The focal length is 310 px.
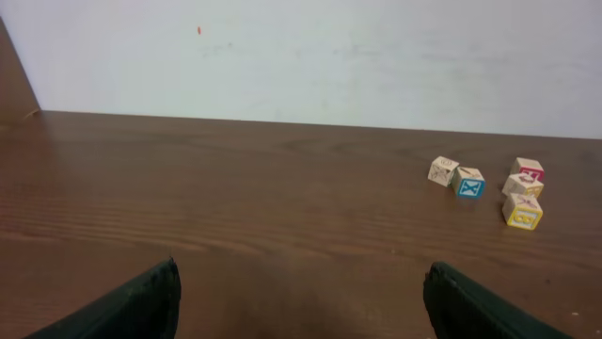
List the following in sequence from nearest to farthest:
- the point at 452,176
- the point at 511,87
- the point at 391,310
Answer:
1. the point at 391,310
2. the point at 452,176
3. the point at 511,87

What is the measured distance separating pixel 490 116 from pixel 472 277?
1.415 feet

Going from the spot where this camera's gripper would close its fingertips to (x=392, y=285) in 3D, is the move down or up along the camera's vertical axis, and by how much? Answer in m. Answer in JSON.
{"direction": "down", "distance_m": 0.075}

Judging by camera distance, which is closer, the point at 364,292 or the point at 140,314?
the point at 140,314

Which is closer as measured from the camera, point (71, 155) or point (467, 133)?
point (71, 155)

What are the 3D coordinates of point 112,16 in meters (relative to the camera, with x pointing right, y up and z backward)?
(-0.336, 0.272, -0.535)

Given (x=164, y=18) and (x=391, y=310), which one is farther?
(x=164, y=18)

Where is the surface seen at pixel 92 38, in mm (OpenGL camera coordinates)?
(-385, 243, -556)

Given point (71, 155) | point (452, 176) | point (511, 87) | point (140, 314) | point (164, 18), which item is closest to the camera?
point (140, 314)

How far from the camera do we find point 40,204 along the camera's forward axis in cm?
37.5

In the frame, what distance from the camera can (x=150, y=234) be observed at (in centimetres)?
33.6

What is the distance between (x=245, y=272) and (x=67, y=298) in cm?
15.7

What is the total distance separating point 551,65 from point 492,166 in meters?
0.253

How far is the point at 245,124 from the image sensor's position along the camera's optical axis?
0.601m

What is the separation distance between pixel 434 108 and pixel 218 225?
474 millimetres

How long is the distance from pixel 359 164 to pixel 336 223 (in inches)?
5.80

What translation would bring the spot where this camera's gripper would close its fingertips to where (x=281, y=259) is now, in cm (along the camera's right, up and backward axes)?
(-2.0, -5.7, -21.6)

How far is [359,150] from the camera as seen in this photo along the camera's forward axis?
519 millimetres

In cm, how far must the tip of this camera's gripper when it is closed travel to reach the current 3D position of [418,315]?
21.4

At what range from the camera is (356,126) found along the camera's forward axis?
603 millimetres

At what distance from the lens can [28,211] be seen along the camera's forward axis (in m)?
0.364

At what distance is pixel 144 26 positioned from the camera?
543mm

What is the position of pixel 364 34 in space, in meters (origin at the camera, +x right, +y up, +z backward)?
(0.110, 0.239, -0.535)

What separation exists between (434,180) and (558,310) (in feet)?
0.686

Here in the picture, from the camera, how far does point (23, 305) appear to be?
26.0 centimetres

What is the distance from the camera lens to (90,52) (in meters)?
0.570

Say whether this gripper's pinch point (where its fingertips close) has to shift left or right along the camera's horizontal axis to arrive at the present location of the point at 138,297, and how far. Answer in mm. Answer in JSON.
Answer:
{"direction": "left", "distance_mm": 38}
